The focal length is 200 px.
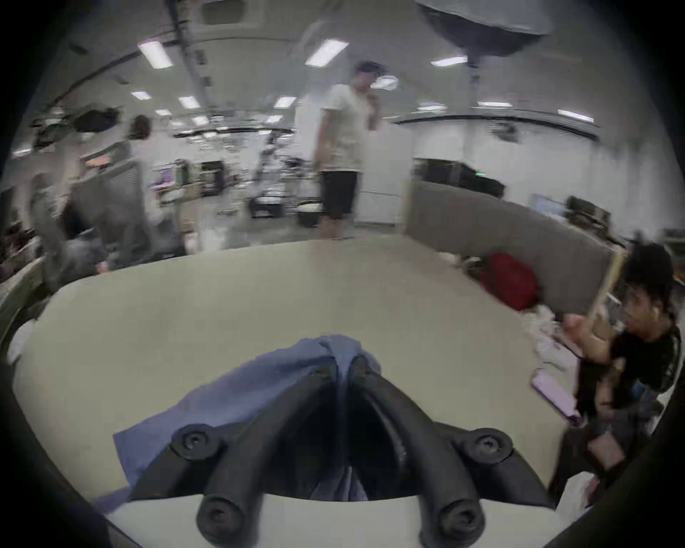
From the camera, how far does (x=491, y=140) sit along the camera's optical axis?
162.16 inches

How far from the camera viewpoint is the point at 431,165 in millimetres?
3751

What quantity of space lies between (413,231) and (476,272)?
0.474 meters

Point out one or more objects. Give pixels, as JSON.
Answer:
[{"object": "shirt", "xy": [258, 385]}]

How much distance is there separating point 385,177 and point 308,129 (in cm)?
350.1

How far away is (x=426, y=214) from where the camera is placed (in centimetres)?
100.6

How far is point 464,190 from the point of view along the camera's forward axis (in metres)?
0.817

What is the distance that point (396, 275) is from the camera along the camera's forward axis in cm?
72.4

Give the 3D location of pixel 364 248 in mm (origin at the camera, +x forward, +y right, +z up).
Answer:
(941, 100, 121)

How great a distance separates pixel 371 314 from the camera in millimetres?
507

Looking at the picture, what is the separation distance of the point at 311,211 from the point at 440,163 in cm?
297.5

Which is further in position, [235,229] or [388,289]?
[235,229]

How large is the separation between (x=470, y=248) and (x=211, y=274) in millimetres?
1062

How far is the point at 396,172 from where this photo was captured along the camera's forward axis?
300.6 cm

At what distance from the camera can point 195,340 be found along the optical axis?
344 millimetres

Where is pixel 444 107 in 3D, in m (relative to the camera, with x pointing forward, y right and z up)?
(5.096, 3.638, 6.019)

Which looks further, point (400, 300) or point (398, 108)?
point (398, 108)

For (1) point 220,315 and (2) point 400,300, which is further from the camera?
(2) point 400,300
